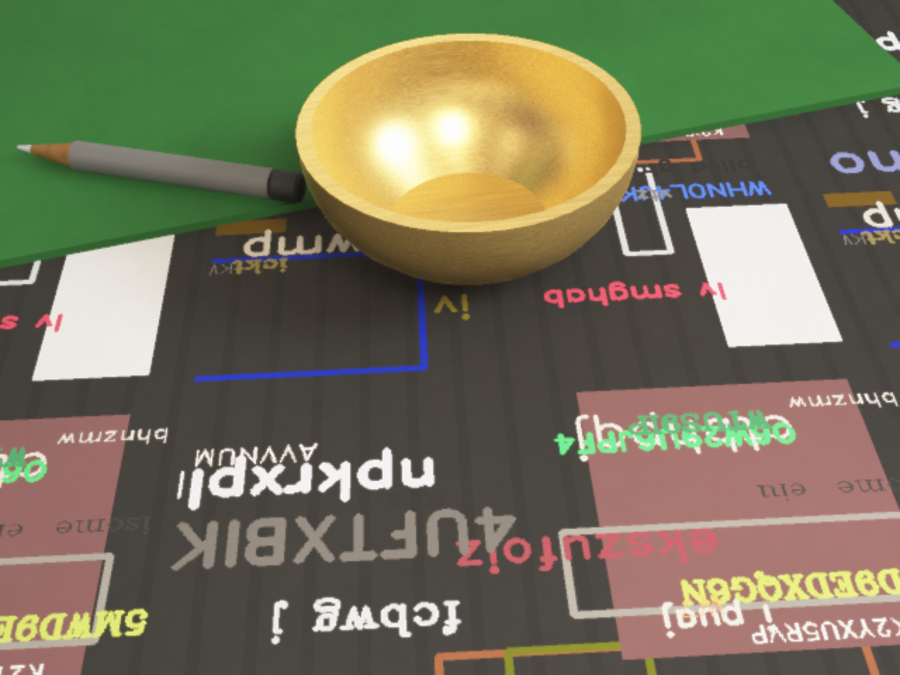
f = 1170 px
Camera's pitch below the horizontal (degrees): 45 deg
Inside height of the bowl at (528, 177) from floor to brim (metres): 0.033 m
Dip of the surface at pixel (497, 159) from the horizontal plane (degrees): 38 deg
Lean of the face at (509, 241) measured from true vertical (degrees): 4 deg
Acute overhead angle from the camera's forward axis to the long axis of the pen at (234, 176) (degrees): 75 deg
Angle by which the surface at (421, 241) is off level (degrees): 86 deg
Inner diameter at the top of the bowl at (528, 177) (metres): 0.083 m
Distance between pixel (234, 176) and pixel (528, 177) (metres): 0.087 m
